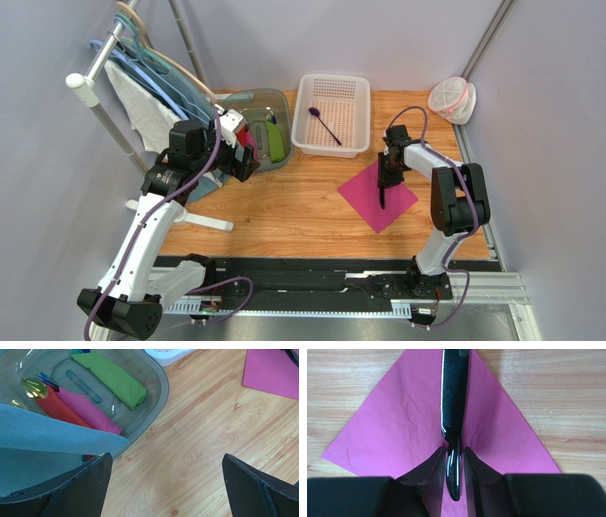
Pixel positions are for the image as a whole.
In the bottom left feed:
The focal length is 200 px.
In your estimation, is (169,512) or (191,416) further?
(191,416)

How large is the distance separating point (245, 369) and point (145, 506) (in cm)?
37.9

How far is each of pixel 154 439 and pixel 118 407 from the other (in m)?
0.11

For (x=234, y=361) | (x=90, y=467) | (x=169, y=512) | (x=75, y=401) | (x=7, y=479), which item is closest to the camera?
(x=90, y=467)

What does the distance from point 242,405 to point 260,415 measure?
0.04 m

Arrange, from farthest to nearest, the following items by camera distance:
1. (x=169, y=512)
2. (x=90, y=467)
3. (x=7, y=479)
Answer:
(x=169, y=512) > (x=7, y=479) > (x=90, y=467)

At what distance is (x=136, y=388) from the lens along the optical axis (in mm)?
421

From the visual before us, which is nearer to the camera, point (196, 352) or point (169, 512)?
point (169, 512)

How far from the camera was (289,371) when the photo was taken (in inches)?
17.18

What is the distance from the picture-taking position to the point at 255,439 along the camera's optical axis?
1.344ft

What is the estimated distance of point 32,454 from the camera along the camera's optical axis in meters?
0.20

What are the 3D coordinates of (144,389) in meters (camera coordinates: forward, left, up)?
(0.419, 0.009, 0.092)

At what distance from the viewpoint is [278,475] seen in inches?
15.39

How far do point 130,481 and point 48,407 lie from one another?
227mm

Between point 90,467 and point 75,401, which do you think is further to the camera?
point 75,401

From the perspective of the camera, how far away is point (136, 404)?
427mm

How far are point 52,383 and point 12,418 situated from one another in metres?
0.34

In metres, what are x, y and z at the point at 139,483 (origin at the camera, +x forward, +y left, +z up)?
(0.407, 0.020, -0.103)

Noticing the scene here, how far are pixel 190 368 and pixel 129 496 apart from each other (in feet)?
1.03

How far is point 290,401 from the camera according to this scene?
0.42m

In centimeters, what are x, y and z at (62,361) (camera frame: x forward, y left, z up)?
(47.3, 19.8, 16.5)

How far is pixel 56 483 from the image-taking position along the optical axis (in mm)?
91

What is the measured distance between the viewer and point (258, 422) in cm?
41.7
